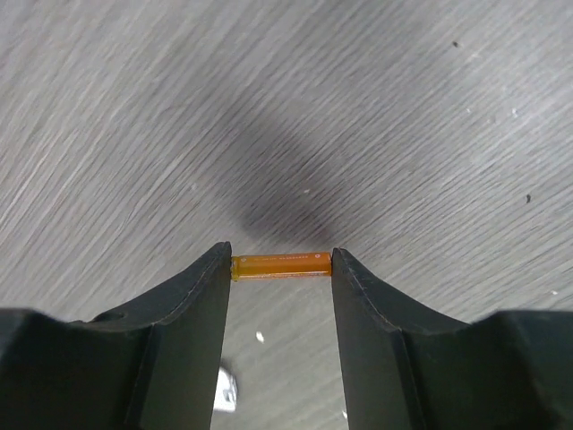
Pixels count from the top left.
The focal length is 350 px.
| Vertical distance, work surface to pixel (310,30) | 0 millimeters |
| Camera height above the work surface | 149 millimeters |
